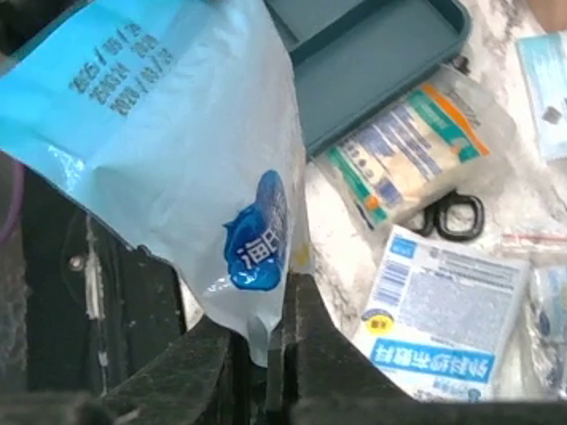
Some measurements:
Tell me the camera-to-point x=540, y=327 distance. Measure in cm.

36

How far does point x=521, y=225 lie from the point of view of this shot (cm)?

40

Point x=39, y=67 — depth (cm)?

9

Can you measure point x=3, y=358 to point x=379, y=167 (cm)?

31

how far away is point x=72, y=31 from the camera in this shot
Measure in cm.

10

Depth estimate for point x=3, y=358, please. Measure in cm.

48

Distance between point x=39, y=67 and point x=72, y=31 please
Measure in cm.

1

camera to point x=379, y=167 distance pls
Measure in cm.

42

